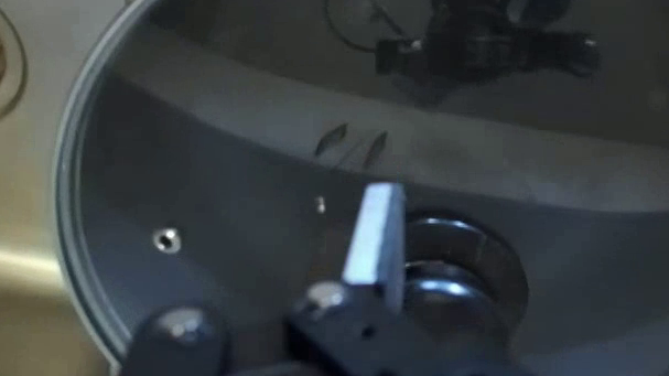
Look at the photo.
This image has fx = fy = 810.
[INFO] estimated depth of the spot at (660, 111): 9.8 in
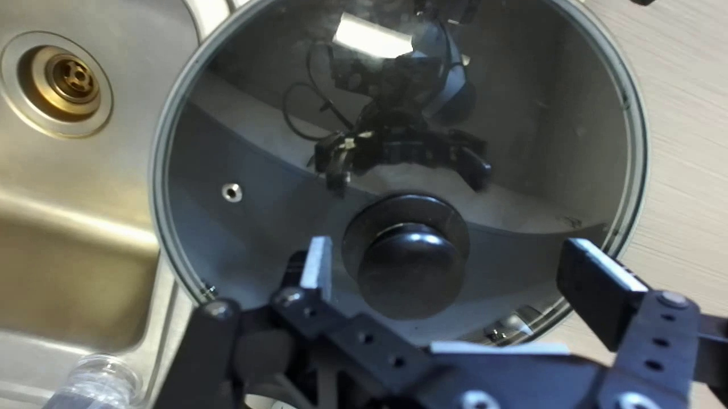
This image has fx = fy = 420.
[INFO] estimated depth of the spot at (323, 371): 3.8 in
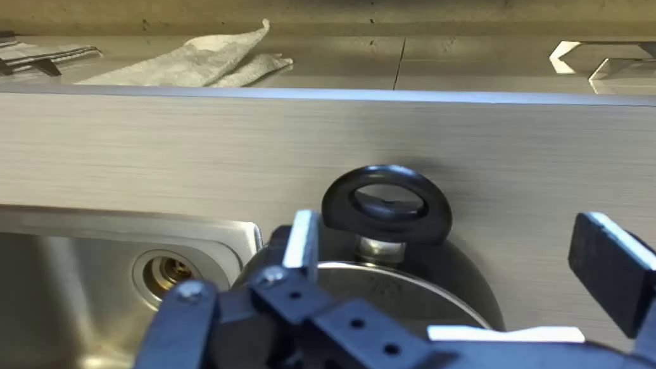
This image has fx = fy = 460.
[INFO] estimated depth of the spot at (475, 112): 13.8 in
